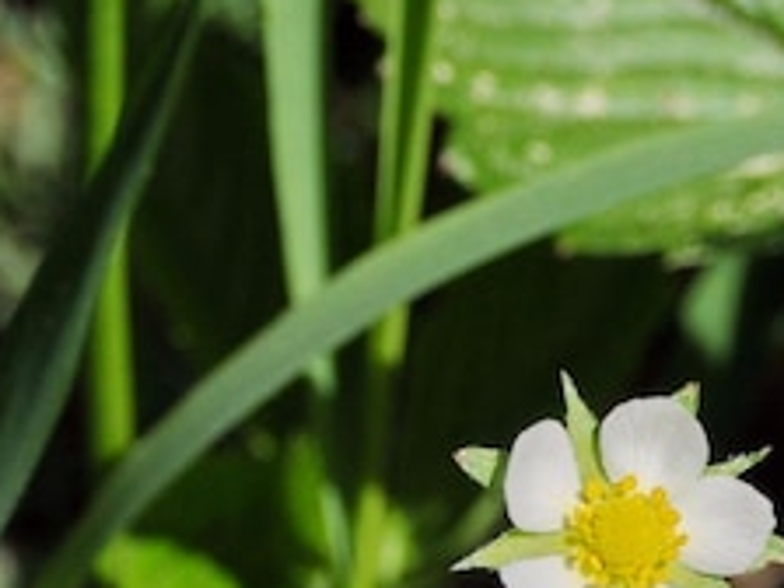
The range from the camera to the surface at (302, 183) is 260mm.
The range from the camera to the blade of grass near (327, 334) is 239mm.
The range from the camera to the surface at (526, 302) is 290mm.
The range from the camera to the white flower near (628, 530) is 216mm.
